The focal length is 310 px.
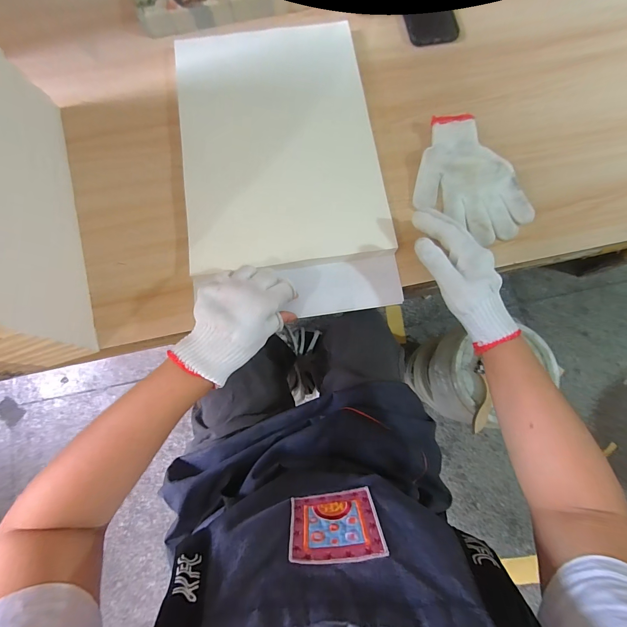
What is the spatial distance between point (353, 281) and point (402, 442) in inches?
10.31

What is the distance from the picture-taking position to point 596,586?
0.738ft

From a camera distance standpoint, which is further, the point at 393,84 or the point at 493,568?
the point at 393,84

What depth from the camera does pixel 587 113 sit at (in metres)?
0.455

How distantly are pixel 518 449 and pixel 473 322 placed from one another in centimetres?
14.4

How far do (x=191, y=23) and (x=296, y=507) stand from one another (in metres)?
0.686

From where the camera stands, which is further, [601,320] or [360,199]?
[601,320]

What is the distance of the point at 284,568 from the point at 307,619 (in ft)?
0.155

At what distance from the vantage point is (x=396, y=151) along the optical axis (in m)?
0.449

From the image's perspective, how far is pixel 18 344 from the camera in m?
0.293

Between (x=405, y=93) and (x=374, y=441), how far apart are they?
1.733ft

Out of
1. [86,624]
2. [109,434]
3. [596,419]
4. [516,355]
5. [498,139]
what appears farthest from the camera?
[596,419]

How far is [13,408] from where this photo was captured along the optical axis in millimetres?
1159

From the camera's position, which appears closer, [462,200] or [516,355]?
[516,355]

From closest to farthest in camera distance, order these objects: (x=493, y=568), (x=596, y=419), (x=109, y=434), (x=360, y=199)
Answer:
(x=493, y=568)
(x=109, y=434)
(x=360, y=199)
(x=596, y=419)

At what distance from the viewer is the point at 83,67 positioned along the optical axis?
468 mm

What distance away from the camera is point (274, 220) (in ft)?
1.364

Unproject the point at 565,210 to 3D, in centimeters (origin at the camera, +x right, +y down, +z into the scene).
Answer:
(35.1, -14.3, 43.2)

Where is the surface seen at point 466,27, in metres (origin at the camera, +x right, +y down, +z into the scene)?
(0.240, -0.450, 0.489)

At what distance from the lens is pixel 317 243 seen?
1.310ft

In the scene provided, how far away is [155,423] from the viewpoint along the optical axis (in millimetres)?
294

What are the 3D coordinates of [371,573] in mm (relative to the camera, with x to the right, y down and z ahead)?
(45, 200, 239)

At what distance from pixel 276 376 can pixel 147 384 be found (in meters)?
0.299
